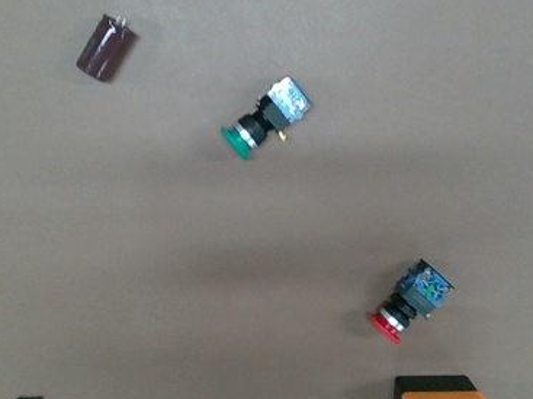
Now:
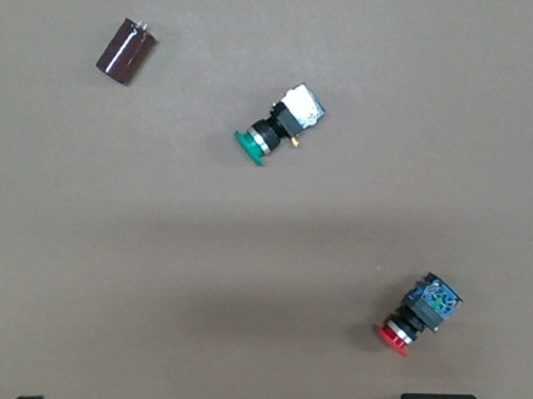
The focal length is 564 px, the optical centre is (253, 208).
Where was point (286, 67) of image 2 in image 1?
[271, 58]
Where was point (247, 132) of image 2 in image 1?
[233, 128]
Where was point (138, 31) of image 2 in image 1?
[117, 27]
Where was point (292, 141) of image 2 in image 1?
[279, 135]
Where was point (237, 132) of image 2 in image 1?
[223, 128]
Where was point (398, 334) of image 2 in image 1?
[390, 321]
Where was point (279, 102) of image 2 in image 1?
[265, 95]
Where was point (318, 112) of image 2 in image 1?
[305, 105]
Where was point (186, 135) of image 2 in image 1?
[172, 131]
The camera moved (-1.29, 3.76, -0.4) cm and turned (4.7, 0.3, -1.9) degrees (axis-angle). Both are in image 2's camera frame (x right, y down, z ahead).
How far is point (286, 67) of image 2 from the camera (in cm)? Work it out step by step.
Same point in image 1: (271, 58)
Lens distortion: small
Without the rotation = (271, 58) rotated by (-4.7, -0.3, 1.9) degrees = (272, 107)
Shift in y = 107 - 67 = 40 px
Pixels from centre = 107 - 208 = -101 px
Depth = (focal length * move down - pixels from centre * move ahead) / shift = (564 * 3.76 - (-101) * (-0.4)) / 40 = (2120.64 - 40.4) / 40 = 2080.24 / 40 = 52.0 cm
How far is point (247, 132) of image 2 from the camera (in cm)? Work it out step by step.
Same point in image 1: (233, 128)
Lens distortion: small
Without the rotation = (233, 128) rotated by (-4.7, -0.3, 1.9) degrees = (232, 174)
Shift in y = 174 - 132 = 42 px
Pixels from centre = 174 - 208 = -34 px
Depth = (focal length * move down - pixels from centre * move ahead) / shift = (564 * 3.76 - (-34) * (-0.4)) / 42 = (2120.64 - 13.6) / 42 = 2107.04 / 42 = 50.2 cm
